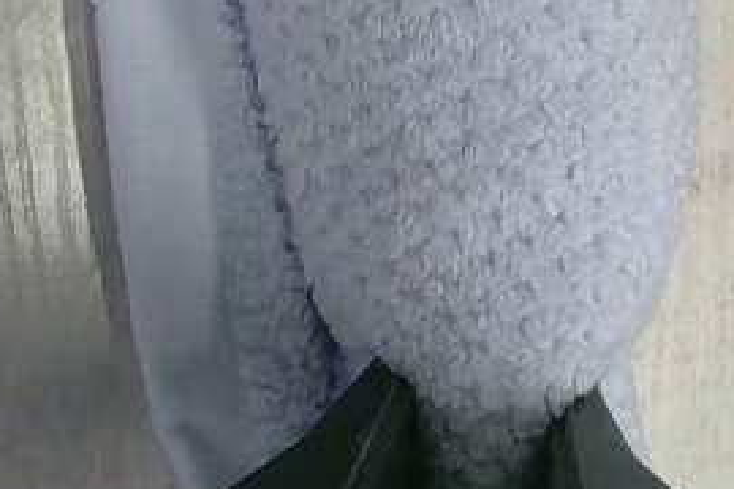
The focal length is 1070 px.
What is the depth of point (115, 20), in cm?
13.3
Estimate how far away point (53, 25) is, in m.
0.129
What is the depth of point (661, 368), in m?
0.218
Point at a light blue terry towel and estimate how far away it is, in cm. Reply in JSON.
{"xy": [447, 52], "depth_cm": 12.0}
